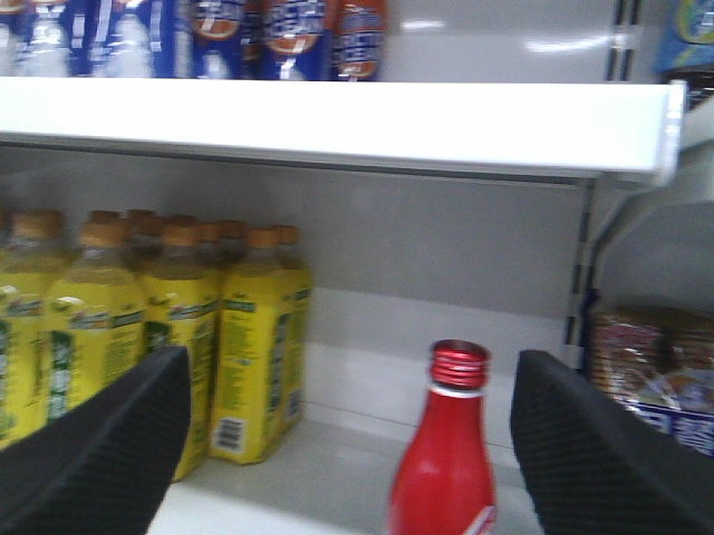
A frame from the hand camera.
Relative to the gripper, how far over to the left or right is the cap at [460, 362]? Tell me briefly.
=> Roughly 5.1 cm right.
is the yellow label at [247, 428] left of the jaws
=> yes
Along the gripper's forward direction, how far do the fingertips have left to the yellow label at [247, 428]? Tell me briefly.
=> Roughly 30.5 cm ahead of the tips.
